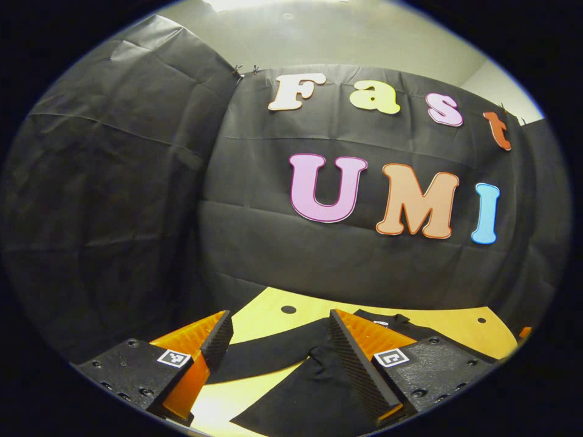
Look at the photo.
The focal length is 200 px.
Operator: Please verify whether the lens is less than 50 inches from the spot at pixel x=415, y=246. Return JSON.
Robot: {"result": true}
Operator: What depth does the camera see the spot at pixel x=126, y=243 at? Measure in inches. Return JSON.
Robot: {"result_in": 16.6}
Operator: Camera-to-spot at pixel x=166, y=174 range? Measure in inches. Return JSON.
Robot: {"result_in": 23.4}
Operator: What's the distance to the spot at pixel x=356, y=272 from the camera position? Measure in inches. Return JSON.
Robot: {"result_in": 27.0}
